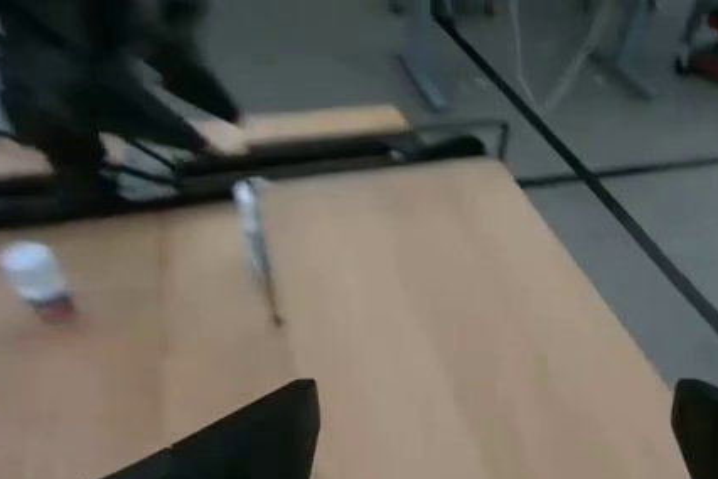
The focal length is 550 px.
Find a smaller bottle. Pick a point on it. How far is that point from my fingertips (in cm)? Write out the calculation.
Where the fingertips would meet: pixel (495, 398), depth ~ 10.9 cm
Smaller bottle: pixel (26, 260), depth ~ 42.6 cm
Ahead = object depth - fingertip depth = 42.6 - 10.9 = 31.7 cm
Right of the fingertips ~ -34.0 cm
Down from the fingertips ~ -5.4 cm
Distance = sqrt(ahead**2 + right**2 + down**2) = sqrt(31.7**2 + (-34.0)**2 + (-5.4)**2) = 46.8 cm
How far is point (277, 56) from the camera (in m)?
2.703
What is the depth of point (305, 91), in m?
2.478
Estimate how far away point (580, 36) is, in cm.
336.3
